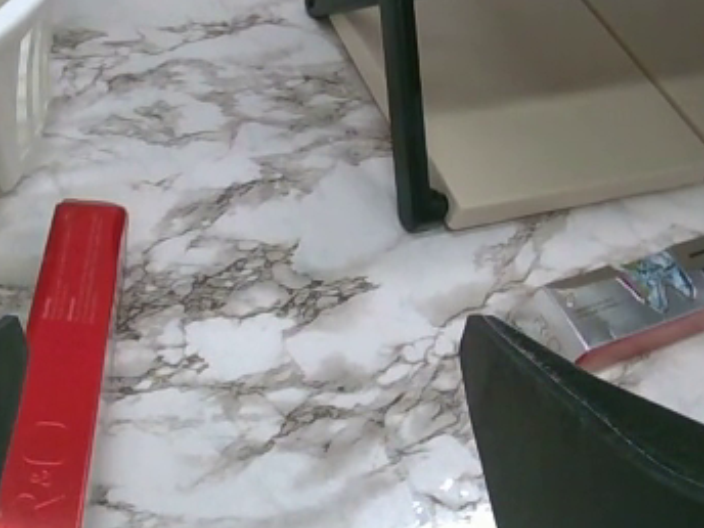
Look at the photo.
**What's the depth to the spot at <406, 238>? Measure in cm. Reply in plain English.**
Approximately 54 cm.

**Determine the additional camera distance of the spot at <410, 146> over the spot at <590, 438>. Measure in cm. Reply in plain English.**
The spot at <410, 146> is 42 cm farther back.

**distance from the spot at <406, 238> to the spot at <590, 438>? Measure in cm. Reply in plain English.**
Looks like 44 cm.

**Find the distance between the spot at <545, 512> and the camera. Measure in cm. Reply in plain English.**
I'd estimate 11 cm.

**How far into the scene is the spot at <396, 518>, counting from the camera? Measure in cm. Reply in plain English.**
It's about 43 cm away.

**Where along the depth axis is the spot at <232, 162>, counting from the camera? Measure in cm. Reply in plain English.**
The camera is 54 cm from the spot at <232, 162>.

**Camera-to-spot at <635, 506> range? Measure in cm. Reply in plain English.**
The spot at <635, 506> sits about 8 cm away.

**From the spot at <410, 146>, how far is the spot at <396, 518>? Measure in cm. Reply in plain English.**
23 cm

